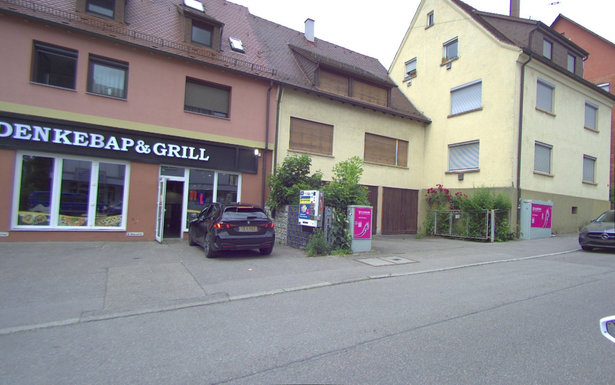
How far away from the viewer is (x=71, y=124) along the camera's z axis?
33.0 ft

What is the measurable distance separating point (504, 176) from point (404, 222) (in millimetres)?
5411

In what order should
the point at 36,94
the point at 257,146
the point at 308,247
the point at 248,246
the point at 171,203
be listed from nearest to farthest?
the point at 248,246, the point at 308,247, the point at 36,94, the point at 257,146, the point at 171,203

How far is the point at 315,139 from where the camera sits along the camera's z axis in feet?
48.5

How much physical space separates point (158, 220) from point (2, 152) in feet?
15.3

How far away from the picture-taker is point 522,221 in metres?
13.9

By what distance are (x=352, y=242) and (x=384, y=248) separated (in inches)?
68.6

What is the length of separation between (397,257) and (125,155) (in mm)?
9517

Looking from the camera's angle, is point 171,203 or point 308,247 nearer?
point 308,247

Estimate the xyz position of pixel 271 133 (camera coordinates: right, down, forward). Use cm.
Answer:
(-165, -250, 1341)

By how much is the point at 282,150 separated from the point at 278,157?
1.23ft

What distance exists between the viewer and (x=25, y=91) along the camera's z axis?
9454 millimetres

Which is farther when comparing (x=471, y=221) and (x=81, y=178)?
(x=81, y=178)

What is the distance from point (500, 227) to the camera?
13448 mm

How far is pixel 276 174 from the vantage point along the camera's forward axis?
11.8 metres

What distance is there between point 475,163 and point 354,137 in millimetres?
6035

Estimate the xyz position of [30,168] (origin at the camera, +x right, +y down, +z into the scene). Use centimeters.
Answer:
(-1144, -104, 1293)

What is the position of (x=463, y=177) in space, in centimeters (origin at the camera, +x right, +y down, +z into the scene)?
(774, -84, 1592)

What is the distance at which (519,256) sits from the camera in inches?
378

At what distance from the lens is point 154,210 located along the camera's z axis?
37.4ft

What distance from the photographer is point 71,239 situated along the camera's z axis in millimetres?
10061

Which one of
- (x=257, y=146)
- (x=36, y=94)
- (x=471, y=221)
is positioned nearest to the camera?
(x=36, y=94)

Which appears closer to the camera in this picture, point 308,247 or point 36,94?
point 308,247
